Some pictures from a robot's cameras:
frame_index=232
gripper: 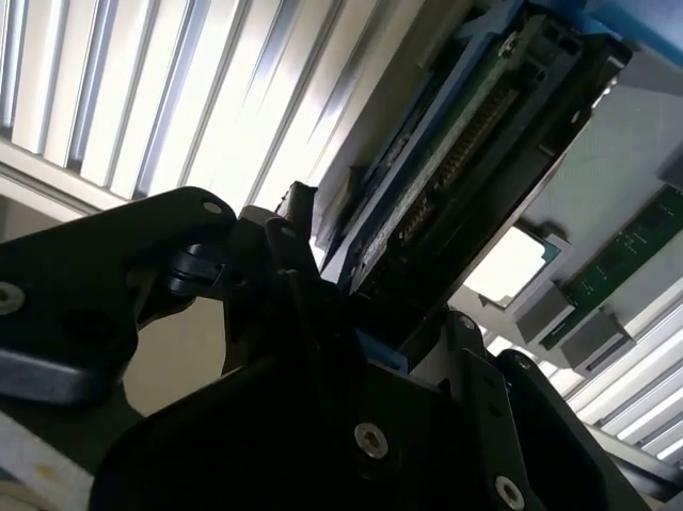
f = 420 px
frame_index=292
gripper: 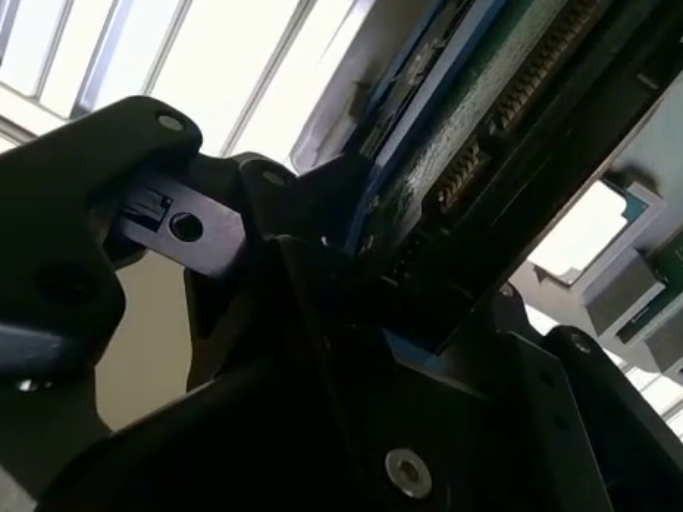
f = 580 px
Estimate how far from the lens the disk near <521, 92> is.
8.8 centimeters
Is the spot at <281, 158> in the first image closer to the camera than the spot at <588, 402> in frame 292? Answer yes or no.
no
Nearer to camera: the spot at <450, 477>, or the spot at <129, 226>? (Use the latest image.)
the spot at <450, 477>
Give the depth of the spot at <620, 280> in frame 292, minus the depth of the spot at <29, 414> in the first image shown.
18.2 centimeters
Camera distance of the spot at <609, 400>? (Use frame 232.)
29.8 centimeters
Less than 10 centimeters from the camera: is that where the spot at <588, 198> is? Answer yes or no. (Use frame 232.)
no
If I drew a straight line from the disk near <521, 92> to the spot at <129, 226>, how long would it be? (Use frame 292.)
6.9 centimeters
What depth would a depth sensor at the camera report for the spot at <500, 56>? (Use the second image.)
9.8 centimeters
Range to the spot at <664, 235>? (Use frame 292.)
23.4 centimeters
